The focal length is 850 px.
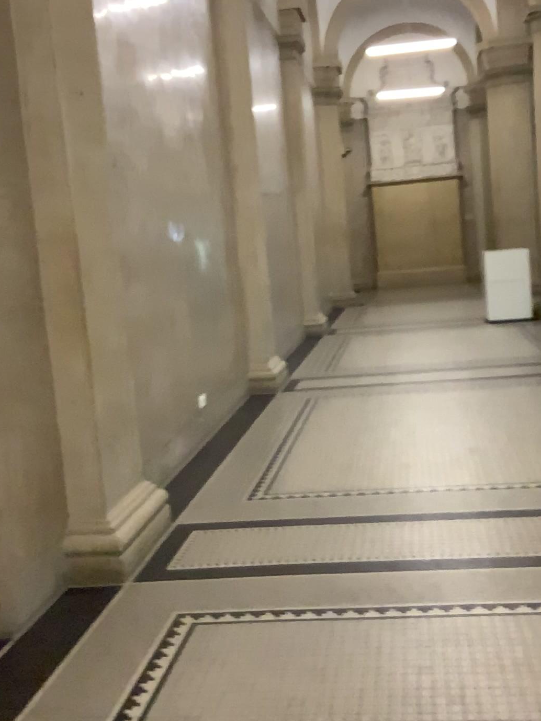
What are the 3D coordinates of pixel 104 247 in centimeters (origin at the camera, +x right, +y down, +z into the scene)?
(-77, -53, 395)

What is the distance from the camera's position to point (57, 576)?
3.73 m

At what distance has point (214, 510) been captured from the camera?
4592mm

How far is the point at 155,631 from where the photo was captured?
325 cm

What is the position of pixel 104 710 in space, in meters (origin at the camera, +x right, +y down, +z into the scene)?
(-0.52, 1.09, 2.74)

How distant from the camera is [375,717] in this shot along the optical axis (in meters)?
2.52

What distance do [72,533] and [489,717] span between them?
2026 mm

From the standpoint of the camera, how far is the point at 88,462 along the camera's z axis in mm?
3819

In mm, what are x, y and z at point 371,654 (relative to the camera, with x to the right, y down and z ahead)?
(340, 986, 2881)

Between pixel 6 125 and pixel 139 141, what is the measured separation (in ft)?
4.86

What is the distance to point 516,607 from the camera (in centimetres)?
311

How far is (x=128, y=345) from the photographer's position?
4.33 m

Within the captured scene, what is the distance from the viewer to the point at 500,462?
4.80 metres

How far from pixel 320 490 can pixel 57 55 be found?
259 centimetres

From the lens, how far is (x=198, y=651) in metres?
3.05
